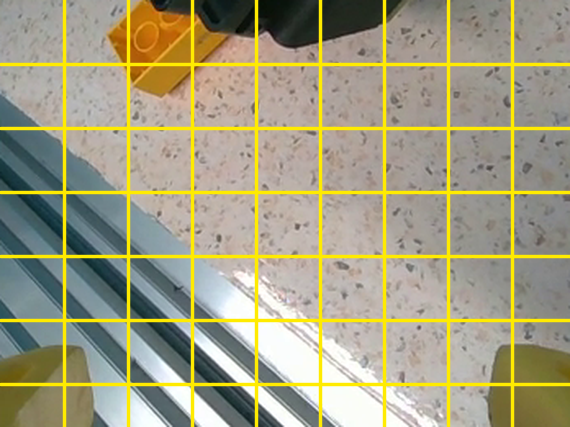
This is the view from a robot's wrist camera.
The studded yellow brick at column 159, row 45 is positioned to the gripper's left.
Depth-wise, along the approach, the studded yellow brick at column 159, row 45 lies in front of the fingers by 186 mm.
